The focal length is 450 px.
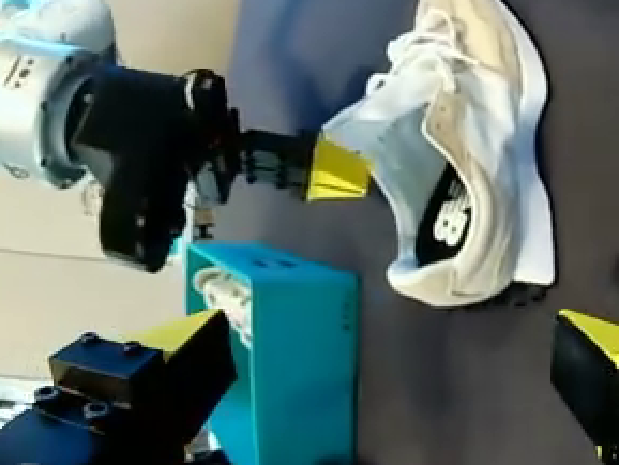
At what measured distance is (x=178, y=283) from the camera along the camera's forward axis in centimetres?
264.3

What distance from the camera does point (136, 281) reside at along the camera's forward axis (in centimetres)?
252.1

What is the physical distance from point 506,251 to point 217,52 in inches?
87.80

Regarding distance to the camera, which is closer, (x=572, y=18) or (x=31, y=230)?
(x=572, y=18)

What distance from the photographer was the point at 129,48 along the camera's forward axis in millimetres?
2029

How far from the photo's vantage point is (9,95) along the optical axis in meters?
0.227

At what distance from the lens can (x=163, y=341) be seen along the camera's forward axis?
91 millimetres

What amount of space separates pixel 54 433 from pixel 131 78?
0.237m

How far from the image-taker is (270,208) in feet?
2.652

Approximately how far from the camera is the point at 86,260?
237.1 cm

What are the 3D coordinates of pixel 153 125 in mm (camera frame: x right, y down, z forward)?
(-89, -56, 240)

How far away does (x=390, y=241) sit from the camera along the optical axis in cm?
49.8

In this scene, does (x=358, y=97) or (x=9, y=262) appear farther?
(x=9, y=262)

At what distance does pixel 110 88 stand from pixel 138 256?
10.1 centimetres

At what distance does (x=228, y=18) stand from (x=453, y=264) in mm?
2261

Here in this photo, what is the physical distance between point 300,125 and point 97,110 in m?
0.493

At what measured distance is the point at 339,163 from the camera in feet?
0.857

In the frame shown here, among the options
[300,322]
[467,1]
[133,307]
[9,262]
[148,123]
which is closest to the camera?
[148,123]

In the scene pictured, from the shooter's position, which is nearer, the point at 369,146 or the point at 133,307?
the point at 369,146

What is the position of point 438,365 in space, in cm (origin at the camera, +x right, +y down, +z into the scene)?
(12.3, 13.7, 43.1)

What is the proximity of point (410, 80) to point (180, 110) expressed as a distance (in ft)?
0.501

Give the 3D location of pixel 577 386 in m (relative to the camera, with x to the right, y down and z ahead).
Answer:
(0.056, 0.037, 0.083)

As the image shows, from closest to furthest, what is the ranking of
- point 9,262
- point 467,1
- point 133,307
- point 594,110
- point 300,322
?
point 594,110
point 467,1
point 300,322
point 9,262
point 133,307
